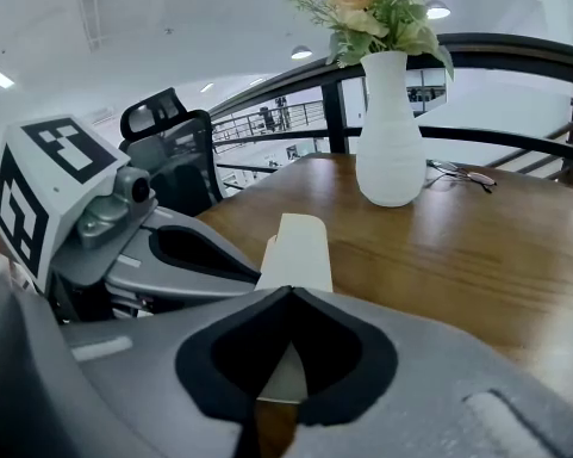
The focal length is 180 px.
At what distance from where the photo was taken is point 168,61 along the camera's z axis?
236.5 cm

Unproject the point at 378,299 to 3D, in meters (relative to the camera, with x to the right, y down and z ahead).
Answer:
(0.078, 0.063, 0.143)

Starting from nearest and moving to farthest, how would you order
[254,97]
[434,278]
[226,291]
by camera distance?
1. [226,291]
2. [434,278]
3. [254,97]

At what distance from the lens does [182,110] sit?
2.121 ft

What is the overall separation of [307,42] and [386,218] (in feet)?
18.563

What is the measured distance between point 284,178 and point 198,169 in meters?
0.548

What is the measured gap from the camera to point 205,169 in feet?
2.515

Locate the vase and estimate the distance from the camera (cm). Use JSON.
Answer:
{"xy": [390, 134], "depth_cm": 17.9}

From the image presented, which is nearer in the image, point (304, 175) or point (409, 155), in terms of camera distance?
point (409, 155)

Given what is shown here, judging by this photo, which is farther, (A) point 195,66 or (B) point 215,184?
(A) point 195,66

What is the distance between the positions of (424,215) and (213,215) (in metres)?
0.360

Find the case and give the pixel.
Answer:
(298,241)

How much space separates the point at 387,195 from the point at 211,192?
2.550 ft

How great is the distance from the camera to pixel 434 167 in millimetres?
280

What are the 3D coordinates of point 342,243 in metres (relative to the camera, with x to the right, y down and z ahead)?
(0.066, 0.018, 0.207)

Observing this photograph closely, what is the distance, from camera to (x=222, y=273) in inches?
4.73

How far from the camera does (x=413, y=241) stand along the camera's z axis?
17.8cm

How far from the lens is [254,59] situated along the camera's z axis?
321.5 cm

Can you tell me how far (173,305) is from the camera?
9.6 cm
